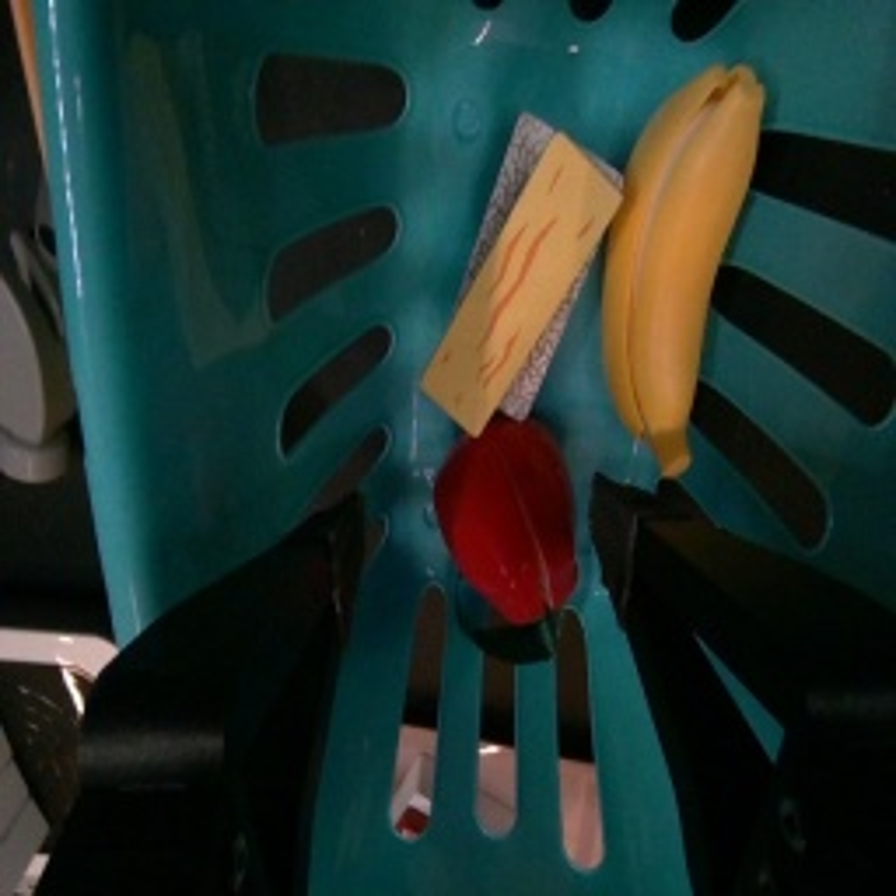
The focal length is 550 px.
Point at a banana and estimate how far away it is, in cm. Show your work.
Pixel: (687, 173)
Edges: (610, 250), (712, 272)
Size in the image = √((712 - 610)² + (272 - 250)²) = 104 px
Actual size ≈ 3.1 cm
Depth = focal length × actual size / size in the image = 550 × 3.1 / 104 = 16.4 cm
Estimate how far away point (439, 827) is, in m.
0.19
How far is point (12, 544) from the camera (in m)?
0.26
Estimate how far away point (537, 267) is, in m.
0.17
